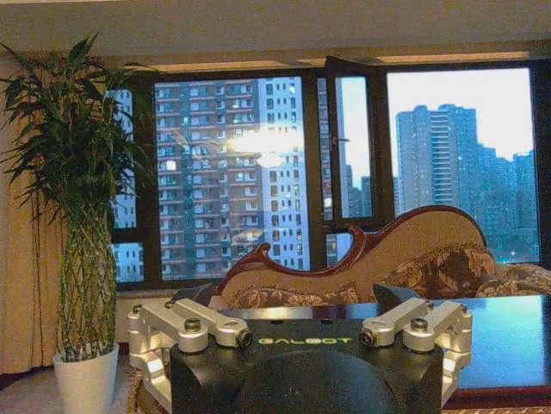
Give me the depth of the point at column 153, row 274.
248.9 centimeters
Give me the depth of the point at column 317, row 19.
185.5 centimeters
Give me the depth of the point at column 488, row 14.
194.9 centimeters
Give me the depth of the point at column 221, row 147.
253.3 centimeters
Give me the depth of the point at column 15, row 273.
196.3 centimeters
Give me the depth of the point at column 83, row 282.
166.1 centimeters
